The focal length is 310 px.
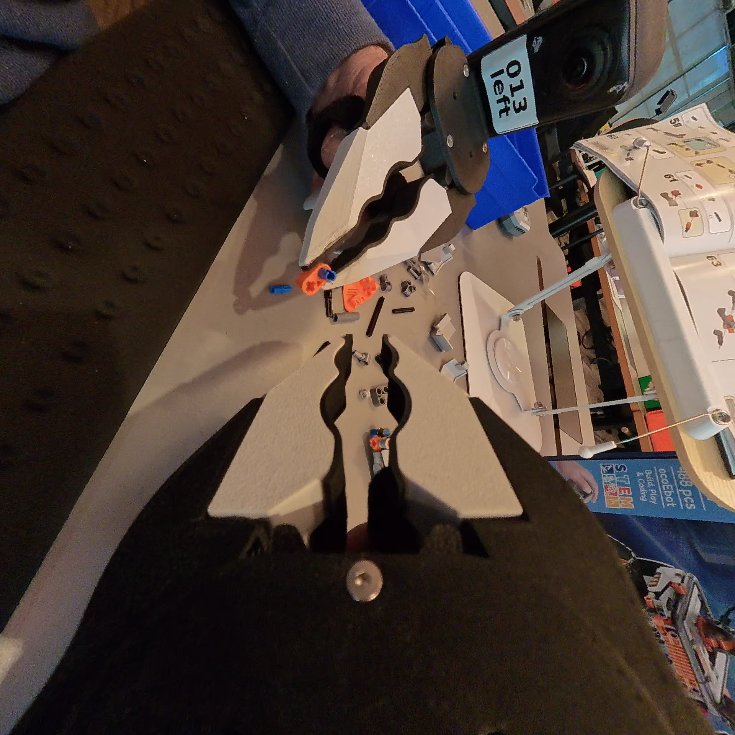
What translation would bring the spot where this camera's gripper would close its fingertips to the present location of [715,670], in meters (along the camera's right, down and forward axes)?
(0.265, 0.246, 0.083)

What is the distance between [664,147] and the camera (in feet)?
0.996

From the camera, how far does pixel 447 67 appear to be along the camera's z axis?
0.160 m

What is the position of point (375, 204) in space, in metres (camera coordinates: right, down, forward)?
(0.005, -0.097, 0.185)

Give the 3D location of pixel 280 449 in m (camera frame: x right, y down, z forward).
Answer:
(-0.022, 0.020, 0.077)

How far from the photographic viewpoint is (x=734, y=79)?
4.433 m

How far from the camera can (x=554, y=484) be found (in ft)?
0.227

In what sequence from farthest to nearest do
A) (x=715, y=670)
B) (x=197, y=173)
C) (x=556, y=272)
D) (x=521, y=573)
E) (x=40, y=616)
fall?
(x=556, y=272)
(x=715, y=670)
(x=197, y=173)
(x=40, y=616)
(x=521, y=573)

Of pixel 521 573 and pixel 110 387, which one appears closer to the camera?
pixel 521 573

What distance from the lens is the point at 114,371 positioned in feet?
0.442

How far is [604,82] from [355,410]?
22.3 cm

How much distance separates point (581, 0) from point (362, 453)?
0.259 m

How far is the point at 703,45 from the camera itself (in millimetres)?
4455

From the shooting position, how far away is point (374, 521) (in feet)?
0.700

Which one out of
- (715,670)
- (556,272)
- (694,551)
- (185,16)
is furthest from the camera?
(556,272)

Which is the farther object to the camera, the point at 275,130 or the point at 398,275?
the point at 398,275

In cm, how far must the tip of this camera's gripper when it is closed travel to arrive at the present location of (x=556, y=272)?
74.0

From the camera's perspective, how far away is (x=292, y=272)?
9.15 inches

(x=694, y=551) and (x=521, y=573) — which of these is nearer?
(x=521, y=573)

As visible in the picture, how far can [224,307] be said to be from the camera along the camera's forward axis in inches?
7.56

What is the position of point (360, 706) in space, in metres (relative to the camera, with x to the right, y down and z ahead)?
(-0.001, 0.042, 0.038)

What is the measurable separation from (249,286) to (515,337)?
38.7cm

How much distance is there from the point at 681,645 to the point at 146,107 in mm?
537

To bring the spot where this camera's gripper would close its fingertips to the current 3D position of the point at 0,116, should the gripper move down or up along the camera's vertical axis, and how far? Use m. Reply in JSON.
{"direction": "up", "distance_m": 0.091}

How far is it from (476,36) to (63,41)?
473 mm

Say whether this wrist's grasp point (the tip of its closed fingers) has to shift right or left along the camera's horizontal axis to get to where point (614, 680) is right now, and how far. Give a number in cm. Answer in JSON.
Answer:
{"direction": "right", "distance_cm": 3.1}
